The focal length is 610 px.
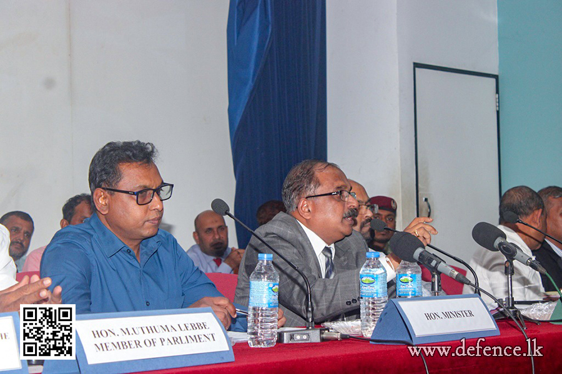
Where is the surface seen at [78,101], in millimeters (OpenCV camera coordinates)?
(-1411, -595, 4277)

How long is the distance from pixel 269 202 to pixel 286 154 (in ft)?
1.37

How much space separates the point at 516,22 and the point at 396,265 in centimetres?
390

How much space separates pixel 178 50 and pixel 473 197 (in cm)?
273

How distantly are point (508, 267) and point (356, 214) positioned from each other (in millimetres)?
764

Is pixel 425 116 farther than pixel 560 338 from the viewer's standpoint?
Yes

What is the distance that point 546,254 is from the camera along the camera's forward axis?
3.67 m

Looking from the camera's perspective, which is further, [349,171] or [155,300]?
[349,171]

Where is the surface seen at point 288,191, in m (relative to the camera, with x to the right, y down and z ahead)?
(0.03, 0.02, 2.71)

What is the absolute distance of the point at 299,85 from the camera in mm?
4602

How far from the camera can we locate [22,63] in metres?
4.12

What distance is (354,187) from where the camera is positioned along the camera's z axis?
385 centimetres

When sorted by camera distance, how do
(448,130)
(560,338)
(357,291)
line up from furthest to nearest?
(448,130)
(357,291)
(560,338)

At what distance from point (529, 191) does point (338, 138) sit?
1836mm

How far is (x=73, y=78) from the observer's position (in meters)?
4.27

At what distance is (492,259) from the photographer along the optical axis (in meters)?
3.33

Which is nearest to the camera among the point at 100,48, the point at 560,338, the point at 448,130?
the point at 560,338

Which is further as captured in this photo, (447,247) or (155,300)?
(447,247)

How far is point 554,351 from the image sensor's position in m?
1.74

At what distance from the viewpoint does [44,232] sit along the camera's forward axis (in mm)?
4156

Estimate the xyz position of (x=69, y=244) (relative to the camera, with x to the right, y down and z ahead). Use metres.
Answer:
(-0.70, 0.19, 2.03)

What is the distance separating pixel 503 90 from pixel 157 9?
3079 millimetres

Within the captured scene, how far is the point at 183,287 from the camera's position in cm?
233
